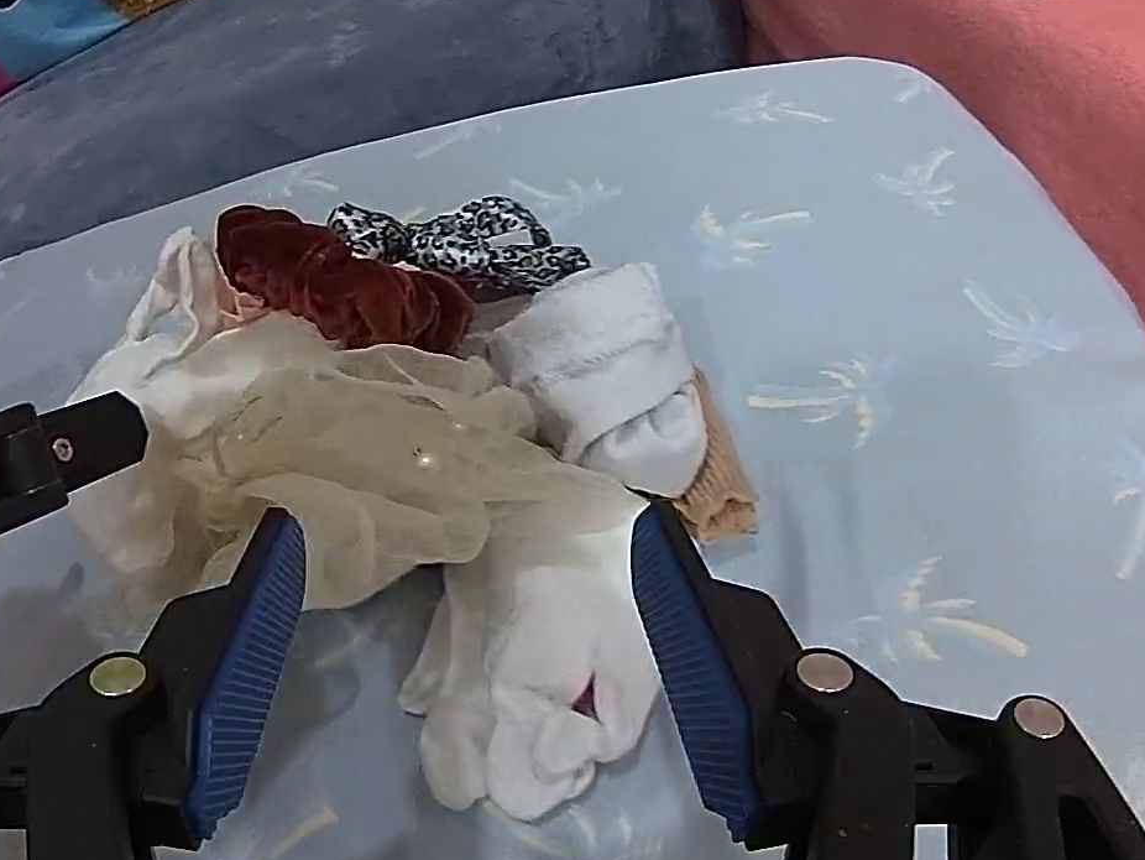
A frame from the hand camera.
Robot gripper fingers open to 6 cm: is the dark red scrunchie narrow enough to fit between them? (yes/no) Yes
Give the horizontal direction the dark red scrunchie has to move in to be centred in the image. Right
